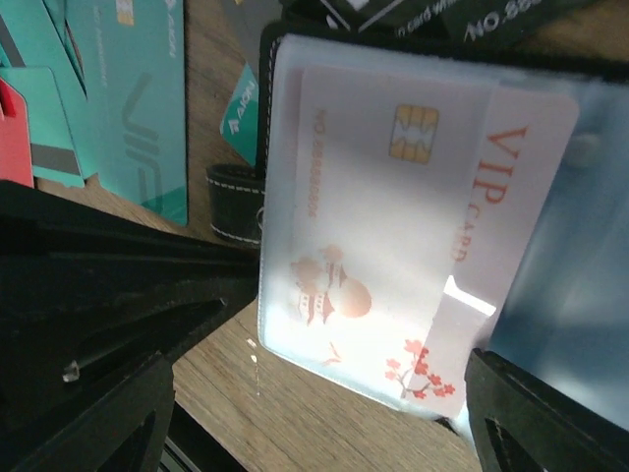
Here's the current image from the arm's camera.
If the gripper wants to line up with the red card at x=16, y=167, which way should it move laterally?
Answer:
Left.
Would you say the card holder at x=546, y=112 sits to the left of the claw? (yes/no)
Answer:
No.
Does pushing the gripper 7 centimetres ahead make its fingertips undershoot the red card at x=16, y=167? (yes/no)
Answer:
Yes.
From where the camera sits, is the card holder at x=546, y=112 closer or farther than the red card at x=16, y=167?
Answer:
Closer.
